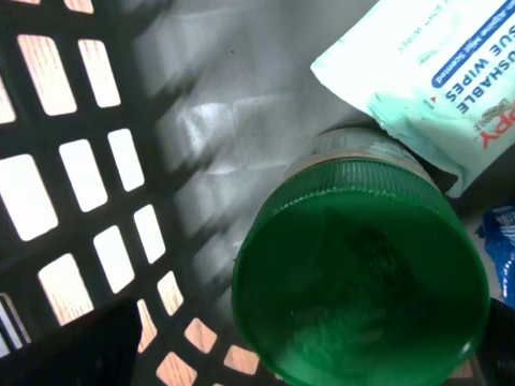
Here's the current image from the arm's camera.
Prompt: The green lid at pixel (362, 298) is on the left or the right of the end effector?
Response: right

